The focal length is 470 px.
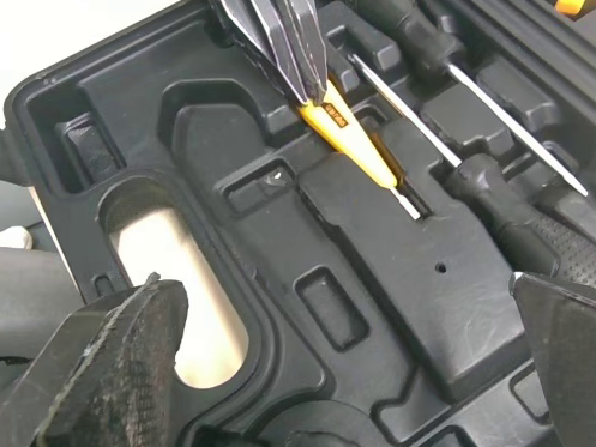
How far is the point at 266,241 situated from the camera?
0.17m

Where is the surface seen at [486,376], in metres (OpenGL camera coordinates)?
(0.057, -0.046, -0.139)

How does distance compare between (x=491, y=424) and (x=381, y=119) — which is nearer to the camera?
(x=491, y=424)

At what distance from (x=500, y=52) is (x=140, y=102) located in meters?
0.15

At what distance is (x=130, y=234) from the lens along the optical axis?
0.19 m

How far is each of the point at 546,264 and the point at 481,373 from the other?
0.04 metres

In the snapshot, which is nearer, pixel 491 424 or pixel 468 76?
pixel 491 424

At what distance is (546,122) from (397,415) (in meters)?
0.12

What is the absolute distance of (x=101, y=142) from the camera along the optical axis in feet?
0.69

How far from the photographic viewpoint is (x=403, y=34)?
0.645 ft

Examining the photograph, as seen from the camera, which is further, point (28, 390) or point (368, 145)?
point (368, 145)

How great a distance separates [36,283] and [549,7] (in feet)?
1.30

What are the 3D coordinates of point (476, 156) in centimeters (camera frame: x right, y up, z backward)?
(6.2, 2.4, -16.4)

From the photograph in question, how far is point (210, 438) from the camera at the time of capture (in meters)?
0.14

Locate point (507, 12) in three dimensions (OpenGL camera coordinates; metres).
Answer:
(0.084, 0.084, -0.188)

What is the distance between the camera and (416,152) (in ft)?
0.57

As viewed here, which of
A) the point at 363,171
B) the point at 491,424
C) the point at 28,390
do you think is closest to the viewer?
the point at 28,390

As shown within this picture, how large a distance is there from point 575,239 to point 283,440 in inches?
4.32

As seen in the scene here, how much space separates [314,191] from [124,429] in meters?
0.12

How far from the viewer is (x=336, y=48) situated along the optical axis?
0.21m

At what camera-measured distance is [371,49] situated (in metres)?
0.20

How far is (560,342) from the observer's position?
0.263ft

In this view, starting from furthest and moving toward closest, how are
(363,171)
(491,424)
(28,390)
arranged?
(363,171) → (491,424) → (28,390)
